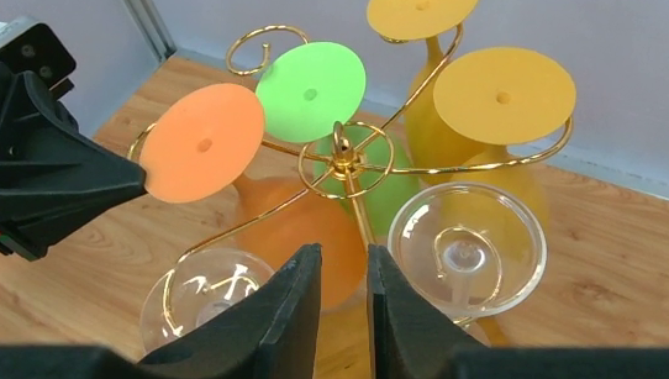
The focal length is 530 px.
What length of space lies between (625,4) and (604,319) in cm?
31.7

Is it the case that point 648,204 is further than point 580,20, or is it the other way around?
point 648,204

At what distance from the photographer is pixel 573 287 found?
0.563m

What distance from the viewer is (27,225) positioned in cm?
29.1

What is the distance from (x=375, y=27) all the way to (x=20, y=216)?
0.229 metres

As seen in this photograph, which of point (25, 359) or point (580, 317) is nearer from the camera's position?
point (25, 359)

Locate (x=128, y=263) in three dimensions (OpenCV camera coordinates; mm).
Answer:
(-259, 94, 686)

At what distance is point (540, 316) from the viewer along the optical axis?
1.810 feet

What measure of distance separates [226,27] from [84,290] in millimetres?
439

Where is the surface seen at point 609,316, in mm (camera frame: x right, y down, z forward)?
(288, 133, 538)

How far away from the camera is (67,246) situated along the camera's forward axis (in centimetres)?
72.0

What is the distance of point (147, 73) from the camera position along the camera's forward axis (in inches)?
38.26

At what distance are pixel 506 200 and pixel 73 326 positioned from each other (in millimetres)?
577

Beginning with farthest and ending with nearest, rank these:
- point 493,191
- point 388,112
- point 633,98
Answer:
1. point 388,112
2. point 633,98
3. point 493,191

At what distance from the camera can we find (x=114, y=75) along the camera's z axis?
909mm

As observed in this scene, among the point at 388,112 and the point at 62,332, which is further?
the point at 388,112

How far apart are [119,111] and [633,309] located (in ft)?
2.536

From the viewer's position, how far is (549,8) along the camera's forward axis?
0.536 meters

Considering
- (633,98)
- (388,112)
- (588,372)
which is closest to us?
(588,372)

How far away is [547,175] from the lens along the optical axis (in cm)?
65.3

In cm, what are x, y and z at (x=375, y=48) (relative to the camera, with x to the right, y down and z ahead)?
(5.7, -18.9, 71.0)

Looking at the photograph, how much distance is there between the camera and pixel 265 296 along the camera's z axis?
0.342 ft

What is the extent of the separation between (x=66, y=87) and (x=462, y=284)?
1.038 feet
